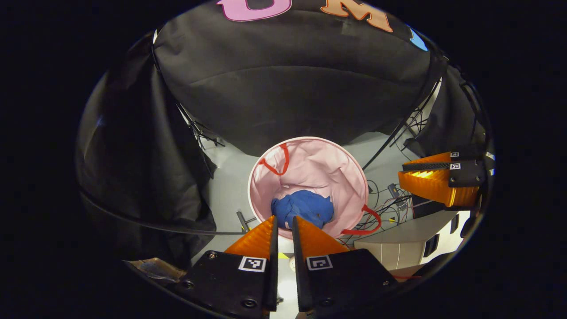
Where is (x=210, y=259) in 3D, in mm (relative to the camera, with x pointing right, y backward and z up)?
(-42, -55, -64)

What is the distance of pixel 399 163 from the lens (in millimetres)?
575

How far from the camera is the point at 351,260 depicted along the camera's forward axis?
55 mm

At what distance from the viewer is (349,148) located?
0.669 meters

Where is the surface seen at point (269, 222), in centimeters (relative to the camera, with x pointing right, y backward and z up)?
(-1.3, -13.1, -7.0)

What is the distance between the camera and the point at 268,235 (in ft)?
0.345

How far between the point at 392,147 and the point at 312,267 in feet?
2.648

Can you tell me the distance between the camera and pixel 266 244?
0.091 metres

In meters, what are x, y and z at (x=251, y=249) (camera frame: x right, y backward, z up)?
(-0.023, -0.082, -0.072)

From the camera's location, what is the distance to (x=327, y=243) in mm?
86

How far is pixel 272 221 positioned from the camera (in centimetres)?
13.5

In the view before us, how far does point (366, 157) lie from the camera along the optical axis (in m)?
0.631

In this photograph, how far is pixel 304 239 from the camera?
9.5cm

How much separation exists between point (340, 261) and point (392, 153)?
0.786 metres
